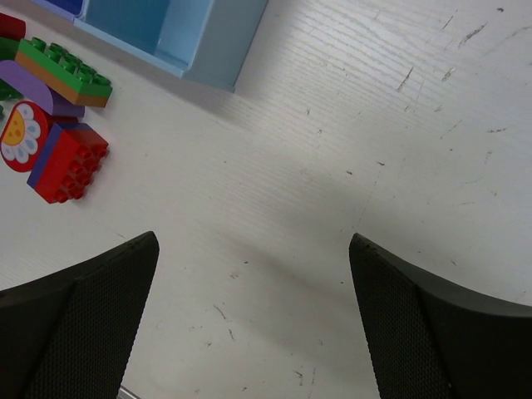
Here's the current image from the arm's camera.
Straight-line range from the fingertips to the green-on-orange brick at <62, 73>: 209mm.
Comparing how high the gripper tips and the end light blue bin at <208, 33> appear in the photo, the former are lower.
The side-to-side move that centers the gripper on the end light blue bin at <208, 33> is 25mm left.
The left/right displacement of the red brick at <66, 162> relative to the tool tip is 155mm left.
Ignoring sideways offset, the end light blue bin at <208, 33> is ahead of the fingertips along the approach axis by 98mm.
